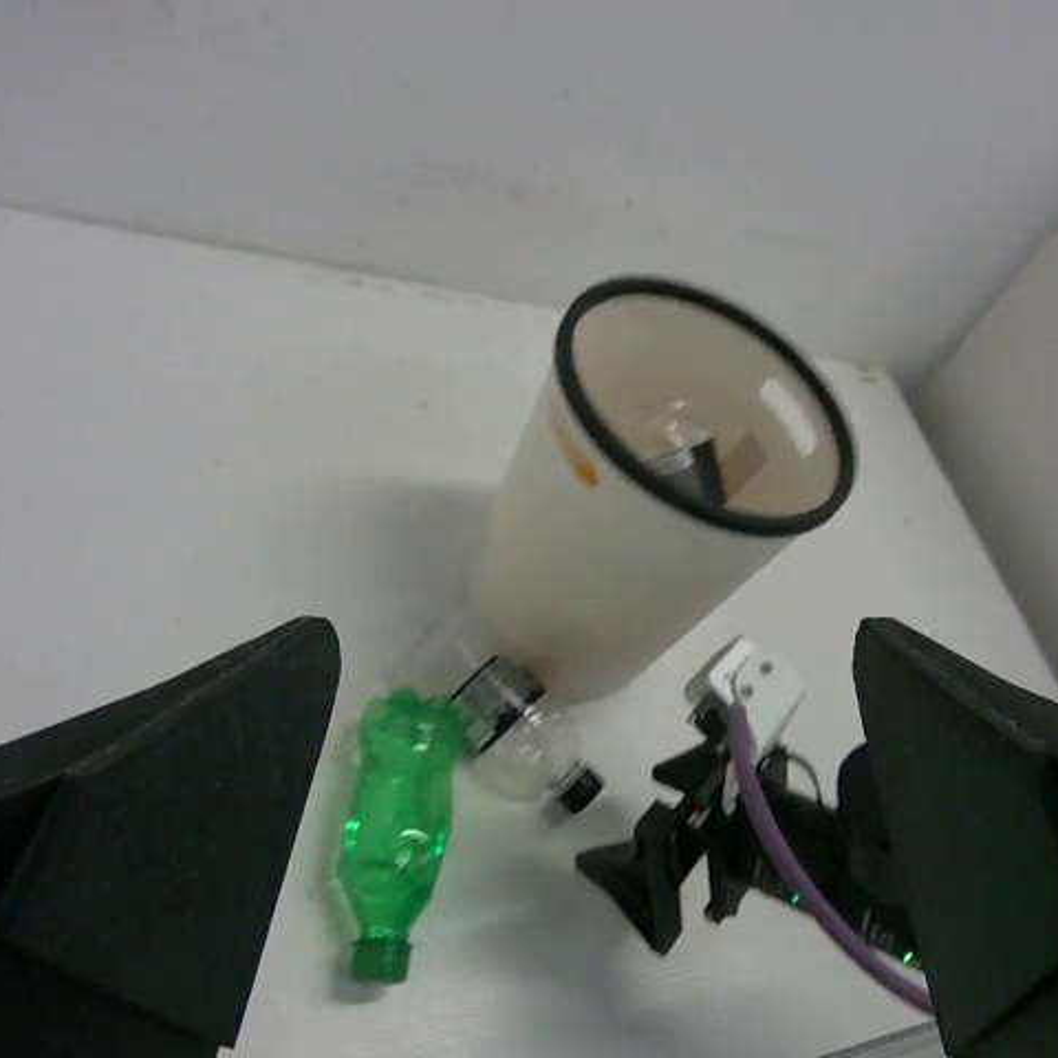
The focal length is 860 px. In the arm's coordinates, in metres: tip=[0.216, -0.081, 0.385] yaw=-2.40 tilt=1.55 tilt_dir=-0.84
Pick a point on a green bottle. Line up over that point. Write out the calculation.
Green bottle: pixel (397, 821)
Going straight down, the gripper lands at: (299, 1010)
Gap right in the picture ≈ 0.027 m
Gap up in the picture ≈ 0.090 m
Picture right, in the arm's axes = (cos(yaw), sin(yaw)) = (cos(-2.40), sin(-2.40)) = (-0.737, -0.675)
Picture up, in the arm's axes = (-sin(yaw), cos(yaw)) = (0.675, -0.737)
Move = gap right * picture right + gap up * picture up = 0.027 * (-0.737, -0.675) + 0.090 * (0.675, -0.737) = (0.041, -0.085) m
New position = tip + move = (0.216, -0.081) + (0.041, -0.085) = (0.257, -0.166) m
Length of the move = sqrt(0.041^2 + (-0.085)^2) = 0.094 m
Lined up before the move (within 0.02 m)? 0.094 >= 0.02, so no
